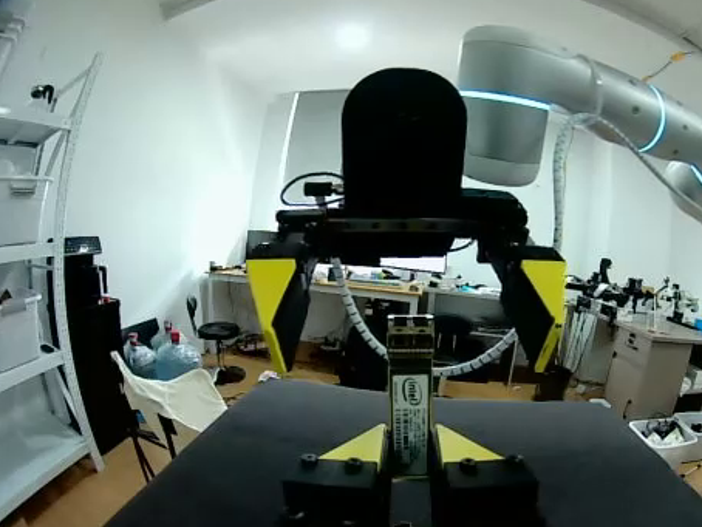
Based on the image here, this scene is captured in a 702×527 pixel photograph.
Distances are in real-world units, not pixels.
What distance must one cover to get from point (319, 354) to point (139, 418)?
1902 mm

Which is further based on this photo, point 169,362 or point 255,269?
point 169,362

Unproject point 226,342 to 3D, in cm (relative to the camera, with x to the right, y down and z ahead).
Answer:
(-120.4, 70.3, 287.5)

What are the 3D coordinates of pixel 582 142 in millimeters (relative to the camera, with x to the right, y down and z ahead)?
(2151, -1277, 2427)

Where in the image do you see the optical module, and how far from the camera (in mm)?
[410, 379], 102 mm

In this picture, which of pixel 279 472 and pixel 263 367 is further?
pixel 263 367

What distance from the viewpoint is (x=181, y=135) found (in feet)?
7.31

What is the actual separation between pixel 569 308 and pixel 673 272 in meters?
1.42

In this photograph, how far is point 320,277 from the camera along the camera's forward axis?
2.53 metres

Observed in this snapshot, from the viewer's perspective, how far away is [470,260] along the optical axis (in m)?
2.64

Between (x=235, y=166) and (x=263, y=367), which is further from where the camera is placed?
(x=235, y=166)

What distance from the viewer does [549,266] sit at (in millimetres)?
107

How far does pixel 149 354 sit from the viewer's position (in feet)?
5.09

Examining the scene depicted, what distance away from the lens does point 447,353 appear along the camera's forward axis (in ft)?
6.93

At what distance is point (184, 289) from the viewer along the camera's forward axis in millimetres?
2469

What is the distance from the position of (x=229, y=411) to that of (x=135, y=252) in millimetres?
2047

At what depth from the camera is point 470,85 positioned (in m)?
0.27

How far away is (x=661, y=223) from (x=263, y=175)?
406.2cm
